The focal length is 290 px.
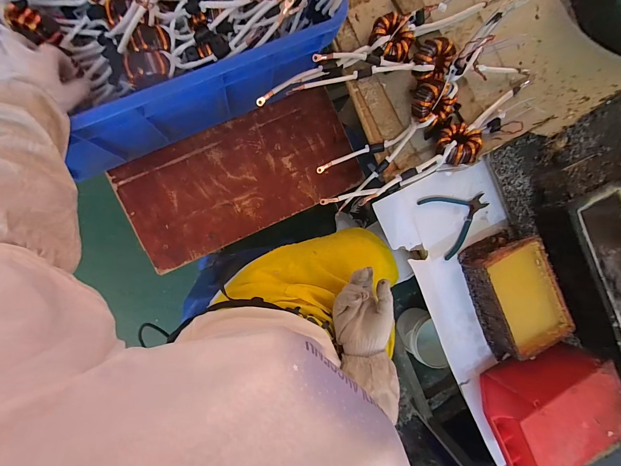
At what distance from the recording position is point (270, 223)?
2.094 feet

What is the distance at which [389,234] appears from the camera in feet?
1.862

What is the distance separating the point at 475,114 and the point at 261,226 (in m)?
0.511

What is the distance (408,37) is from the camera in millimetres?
548

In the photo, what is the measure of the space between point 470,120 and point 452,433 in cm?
118.2

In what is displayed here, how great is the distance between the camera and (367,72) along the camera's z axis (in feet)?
1.718

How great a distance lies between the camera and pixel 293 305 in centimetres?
45.3

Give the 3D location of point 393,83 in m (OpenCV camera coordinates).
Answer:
(0.167, -0.303, 0.581)

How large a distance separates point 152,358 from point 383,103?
1.893ft

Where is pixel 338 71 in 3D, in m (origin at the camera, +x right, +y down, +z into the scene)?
(0.054, -0.314, 0.556)

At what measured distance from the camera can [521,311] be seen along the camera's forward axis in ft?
1.866

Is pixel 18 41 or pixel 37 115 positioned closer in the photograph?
pixel 37 115

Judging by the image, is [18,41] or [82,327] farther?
[18,41]

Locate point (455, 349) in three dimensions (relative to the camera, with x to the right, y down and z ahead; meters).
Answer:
(0.289, 0.232, 0.573)

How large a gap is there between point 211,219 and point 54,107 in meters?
0.300

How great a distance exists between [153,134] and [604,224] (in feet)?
2.926

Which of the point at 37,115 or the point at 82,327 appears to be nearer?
the point at 82,327

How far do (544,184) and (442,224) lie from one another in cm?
22.5

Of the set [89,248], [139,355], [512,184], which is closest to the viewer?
[139,355]

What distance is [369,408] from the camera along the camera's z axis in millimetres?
269

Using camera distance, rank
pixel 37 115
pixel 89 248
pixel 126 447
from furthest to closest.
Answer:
pixel 89 248 → pixel 37 115 → pixel 126 447

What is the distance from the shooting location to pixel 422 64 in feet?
1.738

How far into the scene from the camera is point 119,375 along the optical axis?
0.587 feet
